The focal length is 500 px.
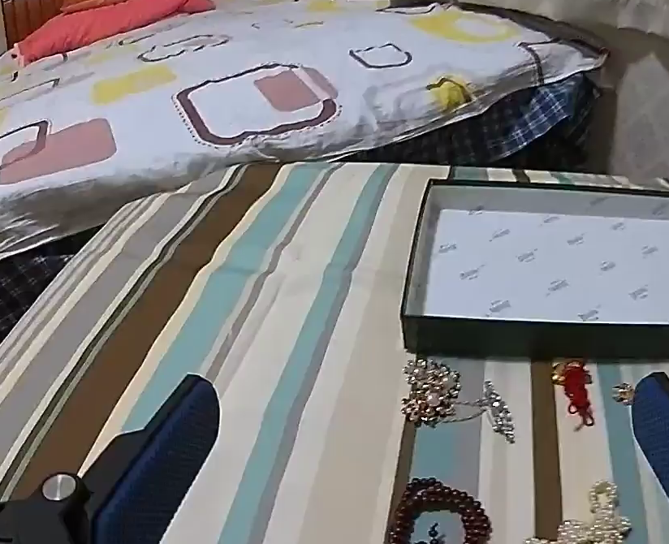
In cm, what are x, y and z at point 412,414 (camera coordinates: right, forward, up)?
(4.8, 31.1, -9.2)

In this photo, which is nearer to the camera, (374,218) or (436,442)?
(436,442)

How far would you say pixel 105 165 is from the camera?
0.637m

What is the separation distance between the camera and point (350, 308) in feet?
1.337

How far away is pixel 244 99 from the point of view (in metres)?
0.791

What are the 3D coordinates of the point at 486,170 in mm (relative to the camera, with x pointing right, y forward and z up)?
(190, 600, 127)

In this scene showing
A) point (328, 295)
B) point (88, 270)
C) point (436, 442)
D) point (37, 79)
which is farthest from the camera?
point (37, 79)

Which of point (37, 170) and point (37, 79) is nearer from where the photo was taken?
point (37, 170)

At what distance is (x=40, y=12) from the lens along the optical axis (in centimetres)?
195.3

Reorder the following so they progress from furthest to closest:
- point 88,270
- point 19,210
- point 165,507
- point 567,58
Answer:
point 567,58, point 19,210, point 88,270, point 165,507

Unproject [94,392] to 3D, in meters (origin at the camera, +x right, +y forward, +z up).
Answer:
(-0.195, 0.361, -0.096)

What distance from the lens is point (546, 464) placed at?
0.881 feet

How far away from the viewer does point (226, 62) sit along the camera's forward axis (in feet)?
3.112

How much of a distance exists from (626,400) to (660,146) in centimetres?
94.1

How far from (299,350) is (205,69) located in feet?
2.456

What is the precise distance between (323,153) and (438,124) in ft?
0.756

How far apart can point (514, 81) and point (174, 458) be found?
979 mm

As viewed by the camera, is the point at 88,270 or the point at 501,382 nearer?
the point at 501,382

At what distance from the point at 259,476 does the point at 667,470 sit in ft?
0.831

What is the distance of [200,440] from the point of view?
0.107 meters

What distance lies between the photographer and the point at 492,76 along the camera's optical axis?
0.877m

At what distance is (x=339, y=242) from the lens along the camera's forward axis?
48.3 cm

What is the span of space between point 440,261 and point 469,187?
100 mm
